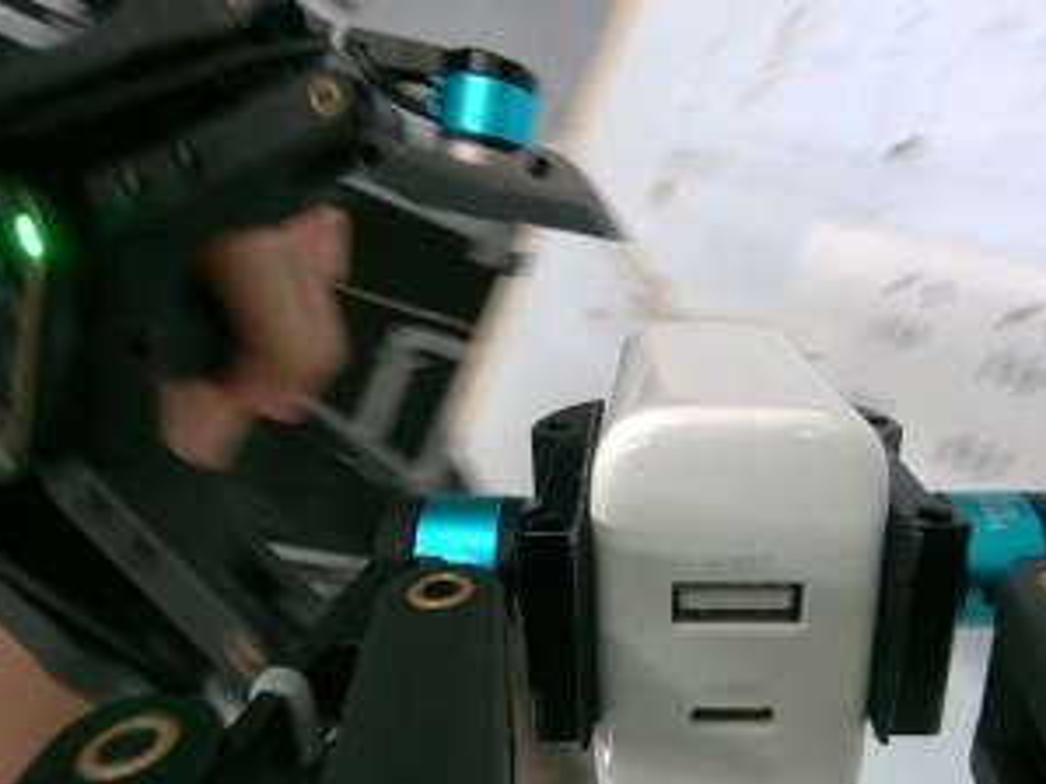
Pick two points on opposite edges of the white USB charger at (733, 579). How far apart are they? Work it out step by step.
Actual size ~ 2.9 cm
Opposite edges: (596, 579), (879, 579)
Apparent size = 879 - 596 = 283 px
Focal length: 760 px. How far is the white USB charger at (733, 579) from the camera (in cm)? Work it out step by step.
Distance from the camera = focal length * actual size / apparent size = 760 * 2.9 / 283 = 7.8 cm
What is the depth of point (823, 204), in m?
0.315
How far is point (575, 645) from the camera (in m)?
0.078
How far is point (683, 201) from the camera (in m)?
0.403
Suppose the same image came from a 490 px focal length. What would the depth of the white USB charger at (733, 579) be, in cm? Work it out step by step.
Distance from the camera = focal length * actual size / apparent size = 490 * 2.9 / 283 = 5.0 cm
